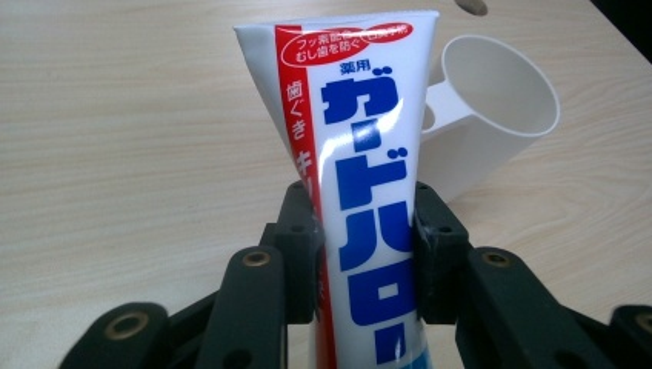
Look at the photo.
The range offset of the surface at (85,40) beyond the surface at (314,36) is 0.172 m.
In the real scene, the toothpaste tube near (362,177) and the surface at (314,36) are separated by 0.036 m, point to point.
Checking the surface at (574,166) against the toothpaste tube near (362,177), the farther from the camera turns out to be the surface at (574,166).
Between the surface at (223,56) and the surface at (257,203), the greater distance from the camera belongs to the surface at (223,56).
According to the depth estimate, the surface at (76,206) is 0.195 m from the camera.
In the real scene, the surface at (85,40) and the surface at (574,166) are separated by 0.438 m, point to point.
